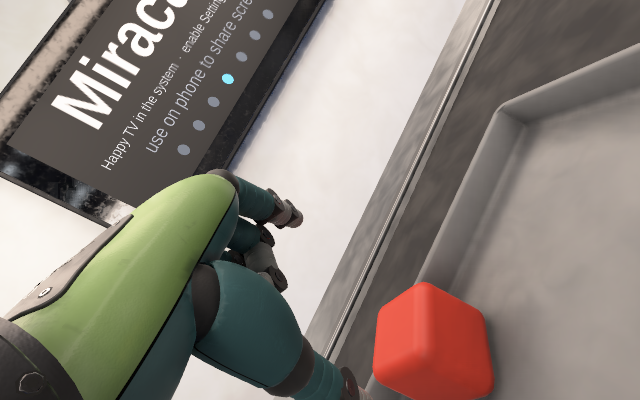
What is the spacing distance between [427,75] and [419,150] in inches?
95.42

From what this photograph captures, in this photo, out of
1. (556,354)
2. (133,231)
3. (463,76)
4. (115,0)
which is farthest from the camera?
(115,0)

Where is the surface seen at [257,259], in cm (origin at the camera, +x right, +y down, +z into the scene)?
(-3.3, 3.1, 17.1)

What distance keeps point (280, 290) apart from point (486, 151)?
23.3 cm

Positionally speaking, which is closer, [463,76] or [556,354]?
[556,354]

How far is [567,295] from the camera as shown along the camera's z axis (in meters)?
0.19

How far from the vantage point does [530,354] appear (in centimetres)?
19.3

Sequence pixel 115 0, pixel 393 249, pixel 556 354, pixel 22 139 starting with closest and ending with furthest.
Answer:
pixel 556 354
pixel 393 249
pixel 22 139
pixel 115 0

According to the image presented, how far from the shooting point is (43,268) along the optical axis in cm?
194.3

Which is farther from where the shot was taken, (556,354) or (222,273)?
(556,354)

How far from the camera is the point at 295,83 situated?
239.2 centimetres

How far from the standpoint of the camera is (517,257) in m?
0.24

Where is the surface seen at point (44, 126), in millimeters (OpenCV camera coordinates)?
(-1601, -427, 1903)

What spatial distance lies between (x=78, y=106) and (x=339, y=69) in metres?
1.73

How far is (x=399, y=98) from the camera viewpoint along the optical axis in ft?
8.43

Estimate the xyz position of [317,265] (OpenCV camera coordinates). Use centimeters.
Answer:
(-1.8, 46.2, 230.8)

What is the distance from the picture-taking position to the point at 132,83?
2.03 meters

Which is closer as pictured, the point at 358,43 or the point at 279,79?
the point at 279,79

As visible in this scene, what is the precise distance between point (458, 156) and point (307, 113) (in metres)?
2.08

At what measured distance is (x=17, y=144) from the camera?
1.86 m

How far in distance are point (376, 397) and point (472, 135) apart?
12.38 inches

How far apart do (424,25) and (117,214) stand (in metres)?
2.66

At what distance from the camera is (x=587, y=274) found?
0.19 meters
